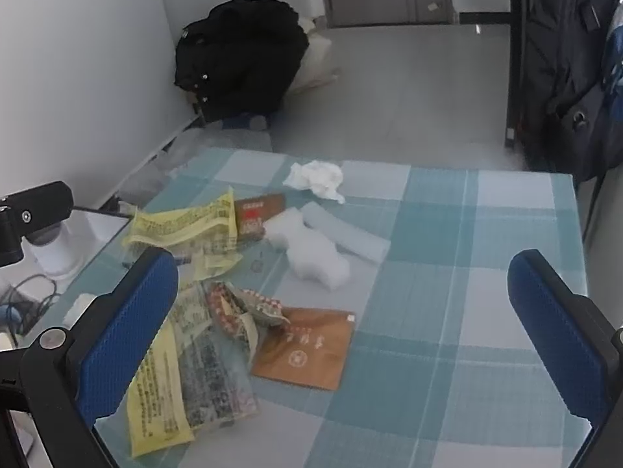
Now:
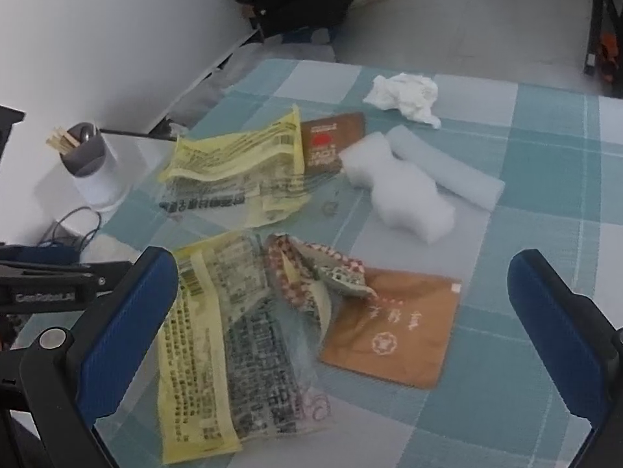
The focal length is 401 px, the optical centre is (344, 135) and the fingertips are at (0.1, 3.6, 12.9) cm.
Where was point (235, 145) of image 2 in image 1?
[183, 218]
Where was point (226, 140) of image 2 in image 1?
[176, 214]
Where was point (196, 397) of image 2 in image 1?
[157, 403]
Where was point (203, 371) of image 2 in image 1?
[162, 383]
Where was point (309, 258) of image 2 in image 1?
[241, 299]
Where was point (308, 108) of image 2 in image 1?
[241, 189]
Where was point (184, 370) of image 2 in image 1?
[148, 383]
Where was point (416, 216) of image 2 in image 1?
[321, 269]
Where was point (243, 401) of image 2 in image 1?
[193, 401]
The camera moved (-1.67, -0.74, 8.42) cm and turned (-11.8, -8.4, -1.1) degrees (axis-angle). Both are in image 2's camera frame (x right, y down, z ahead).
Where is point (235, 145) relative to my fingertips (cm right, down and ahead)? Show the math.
Same point in image 1: (183, 218)
Lens distortion: too large to triangulate
Depth by eye ~ 31.9 cm
Right of the camera = (x - centre x) * depth / focal length = (235 - 344) * 31.9 / 401 = -8.7 cm
Down from the camera = (y - centre y) * depth / focal length = (145 - 135) * 31.9 / 401 = 0.8 cm
From the fingertips = (right, down, depth) - fingertips = (-8.7, 0.8, 31.9) - (0.1, 3.6, 12.9) = (-8.8, -2.8, 19.0) cm
If I closed now, would that point be between the fingertips? no
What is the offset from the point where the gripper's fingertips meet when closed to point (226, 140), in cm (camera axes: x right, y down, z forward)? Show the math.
Same point in image 1: (176, 214)
Lens distortion: too large to triangulate
Depth by eye ~ 33.0 cm
Right of the camera ~ -10.0 cm
Down from the camera ~ 0.4 cm
From the fingertips = (right, down, depth) - fingertips = (-10.0, 0.4, 33.0) - (0.1, 3.6, 12.9) = (-10.1, -3.2, 20.1) cm
If I closed now, would that point be between the fingertips? no
